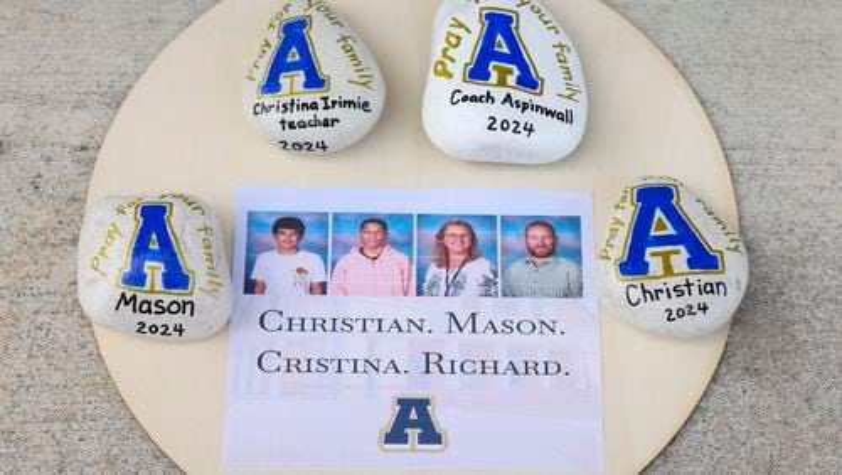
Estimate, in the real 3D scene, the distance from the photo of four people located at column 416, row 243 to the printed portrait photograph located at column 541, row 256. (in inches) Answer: Close to 3.8 inches.
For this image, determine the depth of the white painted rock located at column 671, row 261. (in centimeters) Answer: Its depth is about 100.7 centimeters.
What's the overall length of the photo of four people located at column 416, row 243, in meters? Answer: That's around 0.256 meters.
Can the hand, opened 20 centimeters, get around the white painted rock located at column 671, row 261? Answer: Yes
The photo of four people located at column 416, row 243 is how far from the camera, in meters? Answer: 1.054 meters, roughly.
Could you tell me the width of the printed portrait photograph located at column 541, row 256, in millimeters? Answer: My estimate is 75 millimeters.
